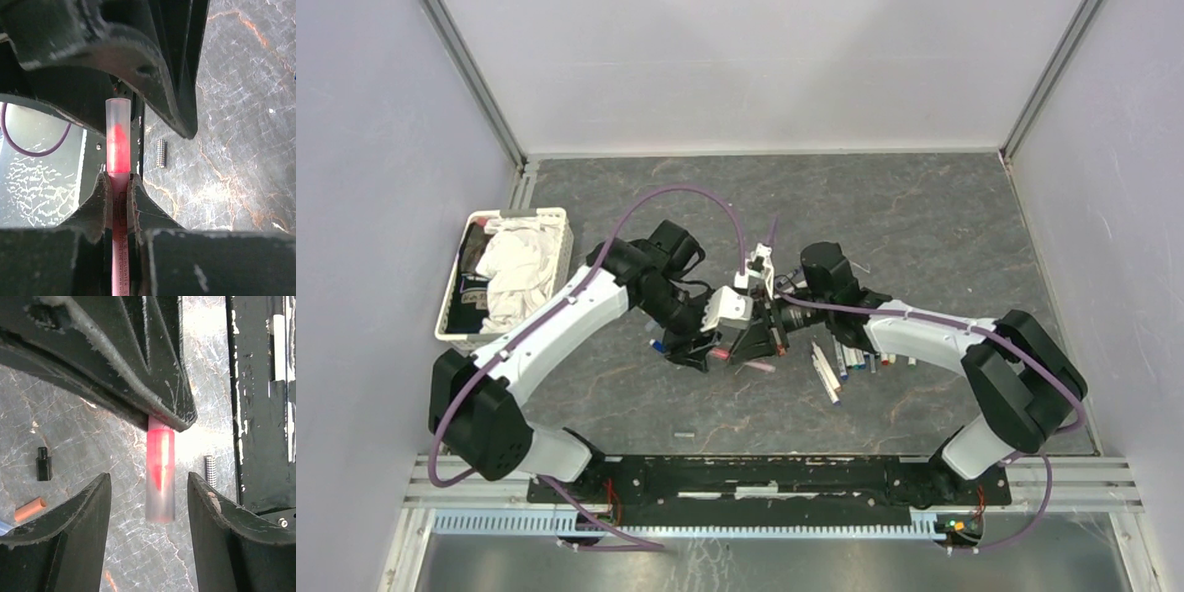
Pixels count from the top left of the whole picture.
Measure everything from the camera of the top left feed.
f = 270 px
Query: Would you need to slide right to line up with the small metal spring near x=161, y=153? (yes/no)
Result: Yes
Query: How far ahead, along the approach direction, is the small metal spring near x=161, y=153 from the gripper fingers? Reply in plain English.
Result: Looking down the gripper's axis, the fingertips are behind the small metal spring near x=161, y=153 by 12.3 cm.
